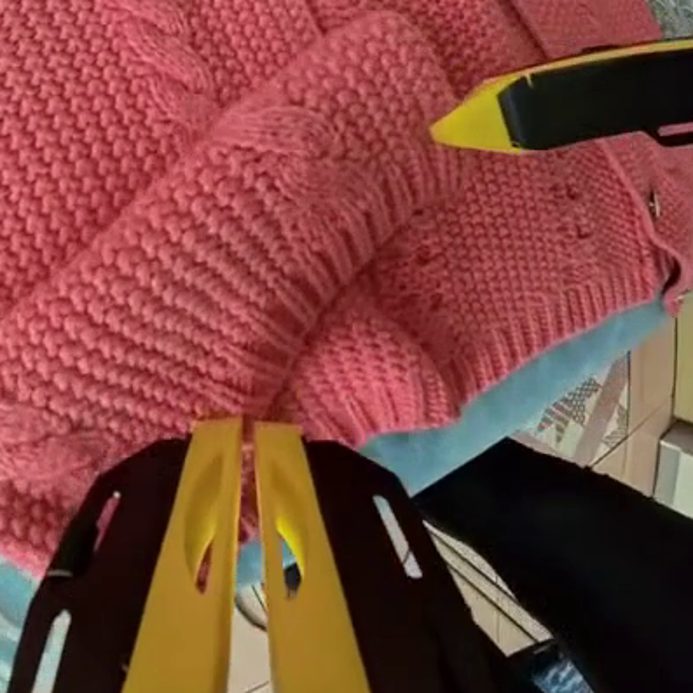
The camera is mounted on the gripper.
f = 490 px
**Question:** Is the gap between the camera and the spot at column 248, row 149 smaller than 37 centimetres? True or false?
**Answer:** True.

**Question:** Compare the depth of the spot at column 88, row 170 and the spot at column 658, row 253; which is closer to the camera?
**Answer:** spot at column 88, row 170

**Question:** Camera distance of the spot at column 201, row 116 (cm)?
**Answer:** 18.9

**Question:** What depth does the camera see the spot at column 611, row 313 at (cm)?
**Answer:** 32.9

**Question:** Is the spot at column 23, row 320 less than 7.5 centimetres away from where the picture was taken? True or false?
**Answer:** False.

